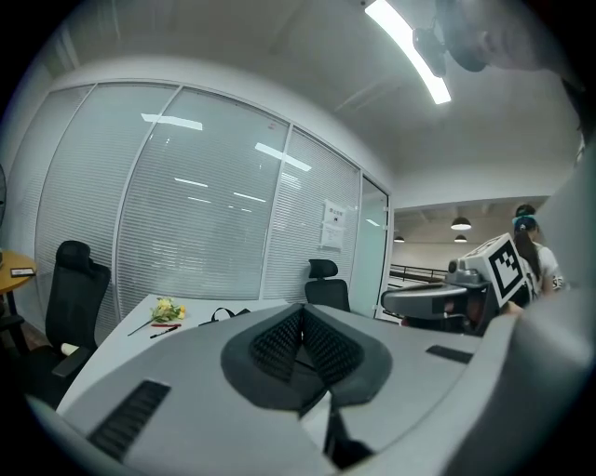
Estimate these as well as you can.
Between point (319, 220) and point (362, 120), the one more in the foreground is point (319, 220).
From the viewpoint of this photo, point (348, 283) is 1.58 metres away.
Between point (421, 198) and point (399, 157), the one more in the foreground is point (421, 198).
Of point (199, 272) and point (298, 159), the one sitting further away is point (298, 159).
